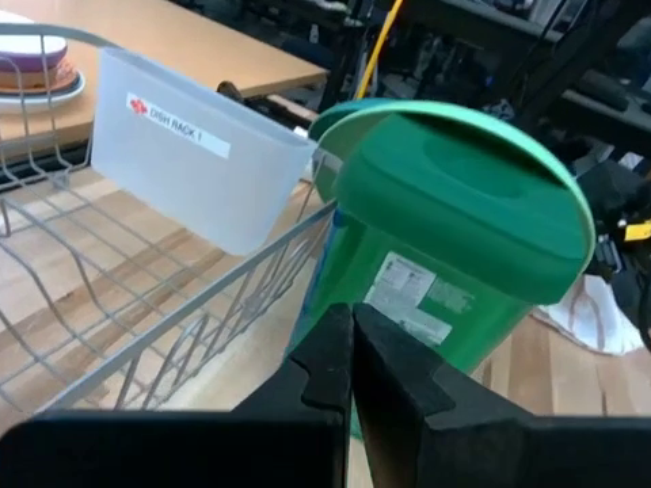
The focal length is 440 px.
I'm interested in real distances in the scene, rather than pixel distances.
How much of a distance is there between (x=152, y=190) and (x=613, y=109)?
3.153ft

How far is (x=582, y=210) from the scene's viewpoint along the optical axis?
0.916 ft

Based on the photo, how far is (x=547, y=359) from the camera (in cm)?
51.4

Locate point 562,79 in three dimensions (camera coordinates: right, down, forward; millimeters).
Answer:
(278, -194, 533)

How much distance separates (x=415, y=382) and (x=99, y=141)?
407 mm

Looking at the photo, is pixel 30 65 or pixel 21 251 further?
pixel 30 65

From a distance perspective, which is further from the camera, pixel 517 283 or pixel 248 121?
pixel 248 121

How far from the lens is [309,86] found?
1.345 metres

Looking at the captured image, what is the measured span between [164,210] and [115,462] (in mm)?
374

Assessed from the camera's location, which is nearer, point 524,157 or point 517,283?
point 517,283

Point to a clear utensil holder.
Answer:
[200,155]

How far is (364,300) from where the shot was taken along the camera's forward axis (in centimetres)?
27.4

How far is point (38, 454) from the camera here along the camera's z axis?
3.4 centimetres

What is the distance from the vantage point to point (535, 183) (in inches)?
11.88

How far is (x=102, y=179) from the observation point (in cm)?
49.0

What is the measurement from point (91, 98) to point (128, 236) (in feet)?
0.941

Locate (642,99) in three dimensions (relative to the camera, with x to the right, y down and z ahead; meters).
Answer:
(0.744, -0.341, 1.077)

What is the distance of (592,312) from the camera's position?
0.576 m
